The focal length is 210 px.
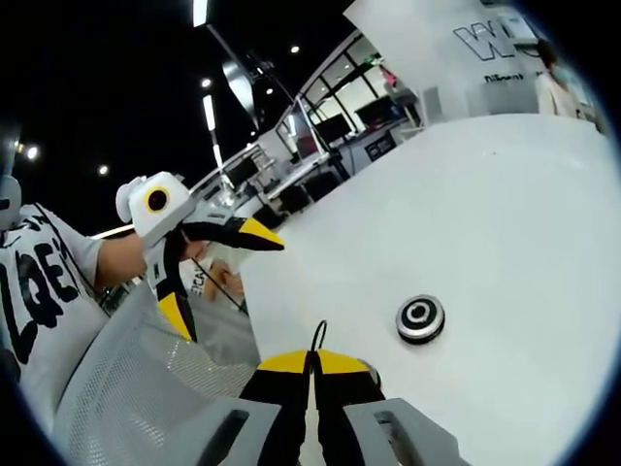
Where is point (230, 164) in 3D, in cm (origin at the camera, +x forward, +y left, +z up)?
(369.6, 166.5, 169.0)

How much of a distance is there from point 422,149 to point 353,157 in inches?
49.87

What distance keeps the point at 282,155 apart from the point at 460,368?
13.773 ft

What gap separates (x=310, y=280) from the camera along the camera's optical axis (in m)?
0.309

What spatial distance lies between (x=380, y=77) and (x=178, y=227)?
3.092 metres

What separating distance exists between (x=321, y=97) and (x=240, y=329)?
3786 millimetres

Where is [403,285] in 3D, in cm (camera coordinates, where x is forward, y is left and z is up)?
(20.1, -9.6, -4.0)

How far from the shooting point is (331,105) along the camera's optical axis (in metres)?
2.904

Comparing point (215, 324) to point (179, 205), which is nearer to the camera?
point (179, 205)

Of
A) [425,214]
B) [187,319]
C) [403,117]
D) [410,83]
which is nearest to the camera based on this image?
[187,319]

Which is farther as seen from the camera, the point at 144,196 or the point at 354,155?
the point at 354,155

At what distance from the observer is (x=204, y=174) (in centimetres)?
375.3

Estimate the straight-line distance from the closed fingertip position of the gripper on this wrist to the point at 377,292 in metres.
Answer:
0.113

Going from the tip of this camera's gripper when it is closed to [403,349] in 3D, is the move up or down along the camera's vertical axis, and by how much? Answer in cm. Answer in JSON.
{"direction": "down", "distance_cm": 2.3}

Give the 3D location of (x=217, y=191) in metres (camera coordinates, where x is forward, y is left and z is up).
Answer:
(3.731, 1.910, 1.132)

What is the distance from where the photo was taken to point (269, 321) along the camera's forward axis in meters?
0.279

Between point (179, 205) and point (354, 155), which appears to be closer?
point (179, 205)

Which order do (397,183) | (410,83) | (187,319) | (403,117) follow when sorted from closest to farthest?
(187,319)
(397,183)
(410,83)
(403,117)

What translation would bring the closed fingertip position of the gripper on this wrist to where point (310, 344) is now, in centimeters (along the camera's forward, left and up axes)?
(8.2, 0.7, -4.3)

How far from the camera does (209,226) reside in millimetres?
198

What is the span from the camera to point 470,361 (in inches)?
3.91

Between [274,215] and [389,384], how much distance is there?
3047mm

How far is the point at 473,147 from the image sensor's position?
0.356 metres

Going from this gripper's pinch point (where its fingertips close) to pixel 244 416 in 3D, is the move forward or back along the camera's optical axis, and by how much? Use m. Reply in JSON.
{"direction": "back", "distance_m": 0.080}

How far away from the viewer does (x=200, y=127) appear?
8.057 feet

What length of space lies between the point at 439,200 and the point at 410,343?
0.793 feet

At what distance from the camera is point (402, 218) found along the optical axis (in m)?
0.302
